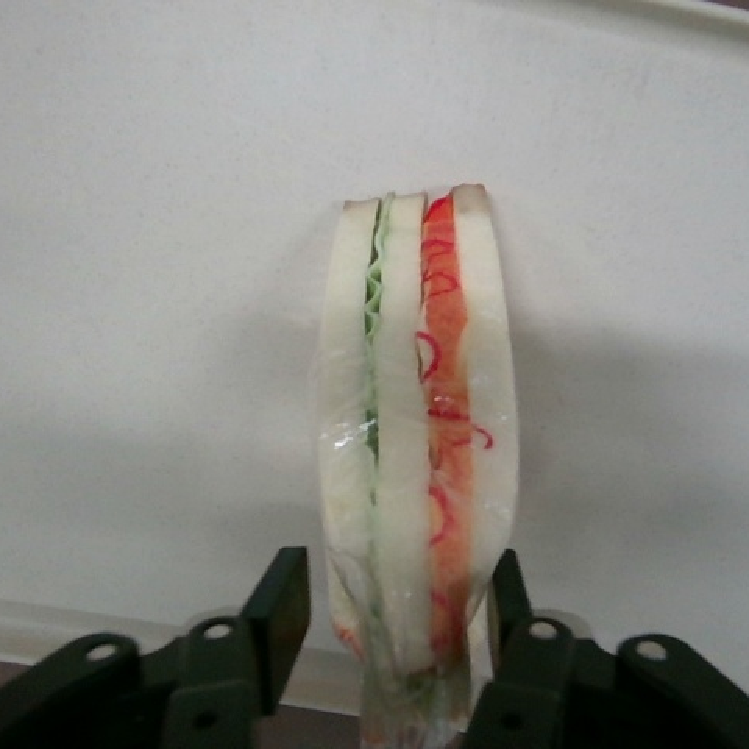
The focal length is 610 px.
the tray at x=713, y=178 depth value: 19.5 cm
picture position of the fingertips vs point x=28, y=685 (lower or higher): higher
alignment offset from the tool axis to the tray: 9.9 cm to the right and 11.2 cm up
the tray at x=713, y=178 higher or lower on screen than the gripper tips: higher
